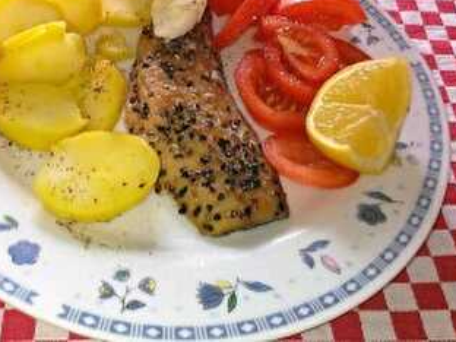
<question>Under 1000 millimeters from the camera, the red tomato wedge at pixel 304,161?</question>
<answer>Yes.</answer>
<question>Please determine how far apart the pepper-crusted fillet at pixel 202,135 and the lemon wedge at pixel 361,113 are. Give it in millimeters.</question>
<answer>73 millimeters.</answer>
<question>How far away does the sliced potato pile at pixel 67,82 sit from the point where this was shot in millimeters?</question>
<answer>547 millimeters.</answer>
